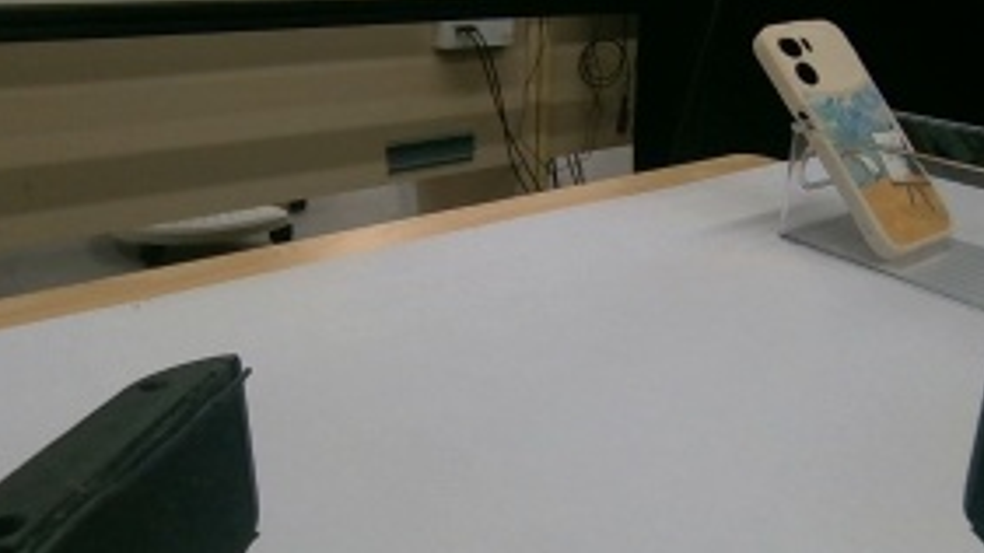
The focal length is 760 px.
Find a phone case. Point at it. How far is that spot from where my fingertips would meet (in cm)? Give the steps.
Where the fingertips would meet: pixel (595, 385), depth: about 11.4 cm
Phone case: pixel (803, 50), depth: about 48.8 cm
Ahead = object depth - fingertip depth = 48.8 - 11.4 = 37.4 cm
Right of the fingertips: about 16.6 cm
Down from the fingertips: about -19.1 cm
Distance = sqrt(ahead^2 + right^2 + down^2) = sqrt(37.4^2 + 16.6^2 + (-19.1)^2) = 45.2 cm
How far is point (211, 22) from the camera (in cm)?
102.4
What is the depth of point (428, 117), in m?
1.603
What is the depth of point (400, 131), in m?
1.586
